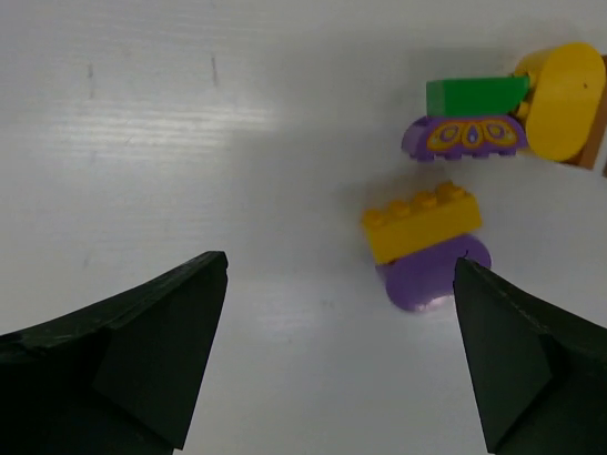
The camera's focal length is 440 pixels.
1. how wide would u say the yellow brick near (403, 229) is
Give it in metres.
Probably around 0.029 m.
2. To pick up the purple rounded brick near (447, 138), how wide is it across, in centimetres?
Around 1.9 cm, I'd say.
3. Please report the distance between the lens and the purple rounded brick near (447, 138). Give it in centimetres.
The camera is 22.9 cm from the purple rounded brick near (447, 138).
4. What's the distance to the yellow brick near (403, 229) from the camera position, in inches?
The yellow brick near (403, 229) sits about 9.4 in away.
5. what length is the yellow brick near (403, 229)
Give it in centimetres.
I'd put the yellow brick near (403, 229) at 6.2 cm.
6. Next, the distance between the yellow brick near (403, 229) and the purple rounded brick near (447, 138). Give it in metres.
Somewhere around 0.054 m.
